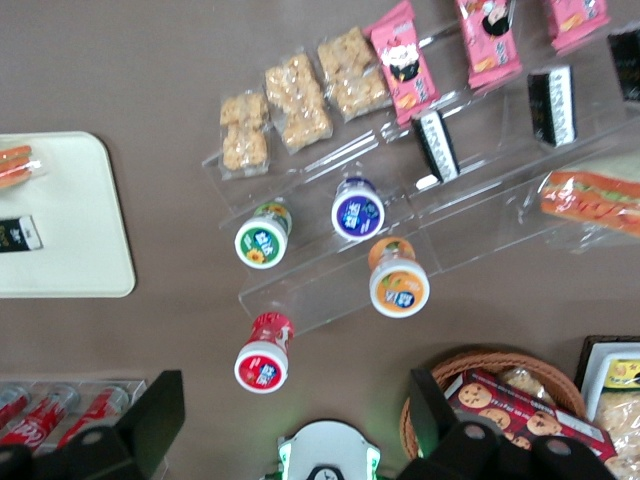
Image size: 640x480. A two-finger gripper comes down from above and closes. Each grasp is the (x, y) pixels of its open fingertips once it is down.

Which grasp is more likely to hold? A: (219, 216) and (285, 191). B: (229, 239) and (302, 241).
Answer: B

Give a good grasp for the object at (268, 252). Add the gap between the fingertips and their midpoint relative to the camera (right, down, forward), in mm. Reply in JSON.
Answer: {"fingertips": [[237, 218], [292, 254]], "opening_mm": 75, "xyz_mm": [-68, -5, 445]}

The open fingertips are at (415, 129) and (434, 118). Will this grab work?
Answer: No

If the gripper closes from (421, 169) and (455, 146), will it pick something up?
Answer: Yes

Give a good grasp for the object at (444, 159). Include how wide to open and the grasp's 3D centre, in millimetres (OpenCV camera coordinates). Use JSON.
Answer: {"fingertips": [[411, 155], [455, 134]], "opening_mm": 52, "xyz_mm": [120, -106, 425]}

